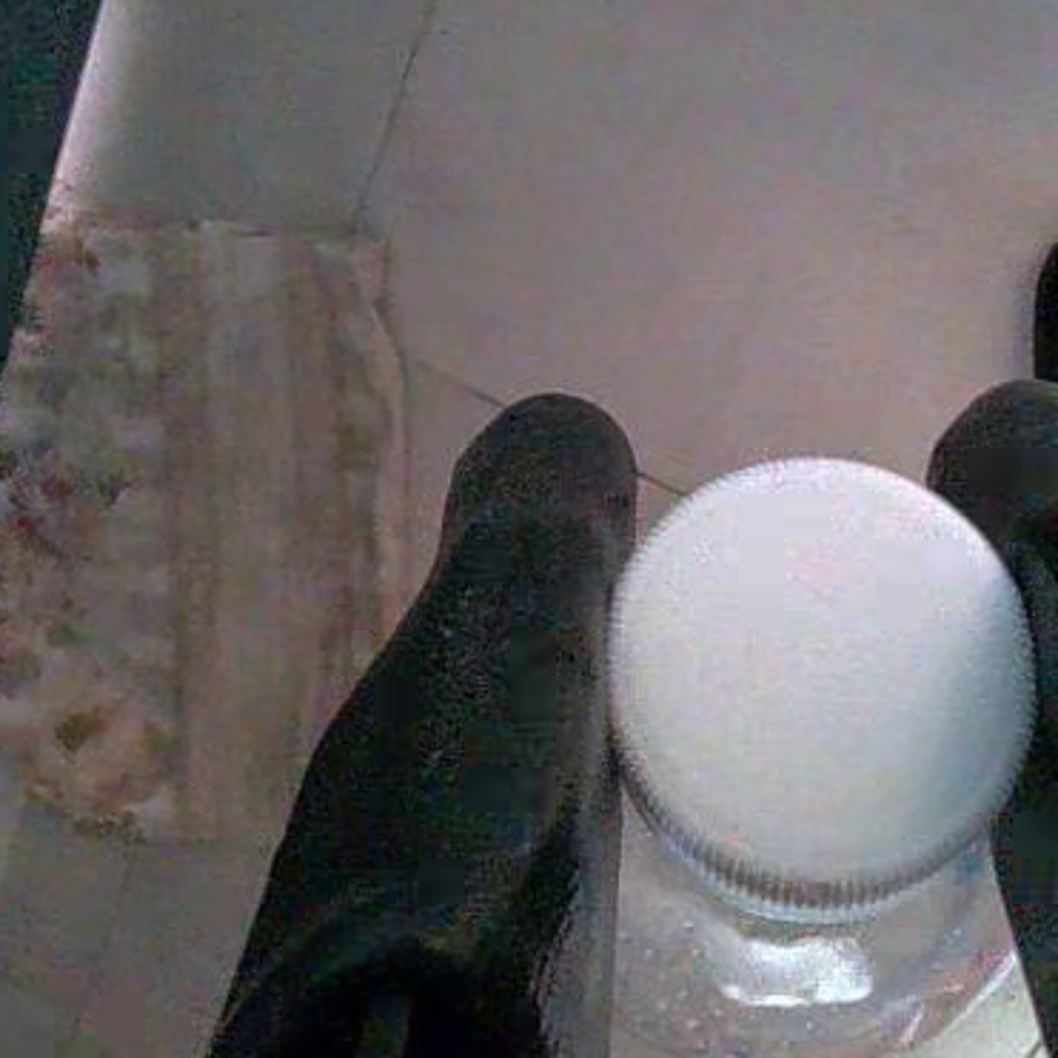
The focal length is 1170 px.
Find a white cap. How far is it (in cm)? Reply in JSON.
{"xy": [822, 665], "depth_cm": 7.1}
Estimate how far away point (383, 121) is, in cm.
64.5
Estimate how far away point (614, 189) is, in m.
0.631
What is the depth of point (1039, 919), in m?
0.077
